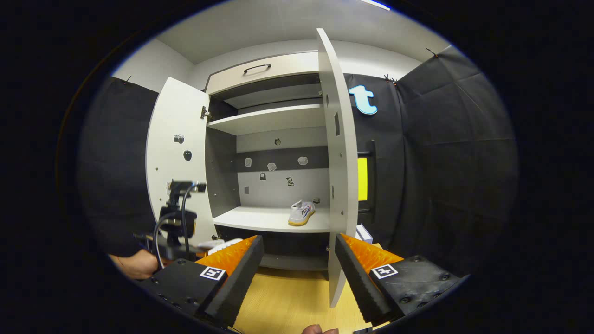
Need depth of the point at <398, 169> from the camera. (in centimetres)

about 92.1 centimetres

How far from the camera would you say the point at <277, 155> is? (in centimetres)

about 77.1 centimetres

Who is nearer to the camera, the point at <293, 88> or the point at <338, 116>?

the point at <338, 116>

For this image, determine the depth of the point at <257, 165>. (in centimetres)

about 78.7 centimetres

From the camera, how far is the point at <181, 105>? (in centimetres)

about 34.4 centimetres

Length of the straight line joining the point at <398, 169> and the point at <297, 226>? (in centimetres)

about 89.9 centimetres

Range to the point at <297, 226>? (in centimetres)

about 48.9 centimetres

